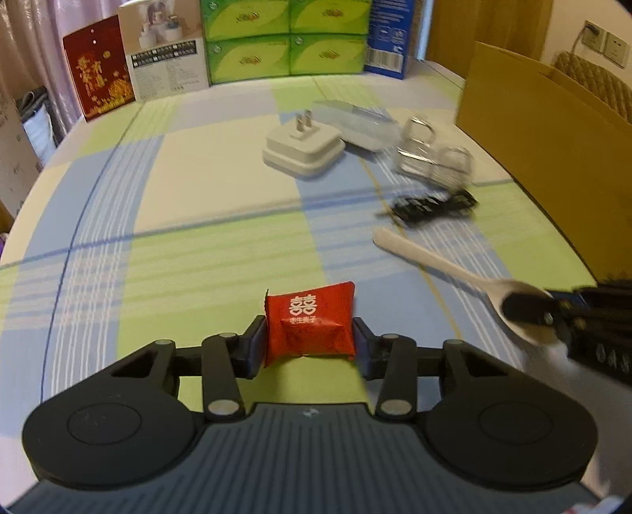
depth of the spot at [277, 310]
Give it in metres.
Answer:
0.148 metres
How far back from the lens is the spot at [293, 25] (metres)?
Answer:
0.360 metres
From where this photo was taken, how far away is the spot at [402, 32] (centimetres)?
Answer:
38.5 centimetres
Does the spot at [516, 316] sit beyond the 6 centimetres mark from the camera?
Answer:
Yes
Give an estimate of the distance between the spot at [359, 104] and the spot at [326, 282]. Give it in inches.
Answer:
11.4 inches
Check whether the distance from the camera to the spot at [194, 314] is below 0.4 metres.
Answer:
Yes
